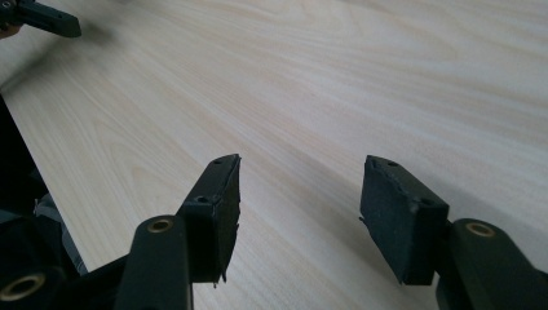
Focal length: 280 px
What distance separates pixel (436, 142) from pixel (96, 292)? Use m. 0.144
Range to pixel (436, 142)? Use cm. 13.5
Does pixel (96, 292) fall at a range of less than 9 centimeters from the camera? Yes
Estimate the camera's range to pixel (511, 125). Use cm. 12.5
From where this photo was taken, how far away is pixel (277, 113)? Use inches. 7.0
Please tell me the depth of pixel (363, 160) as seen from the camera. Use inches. 5.8
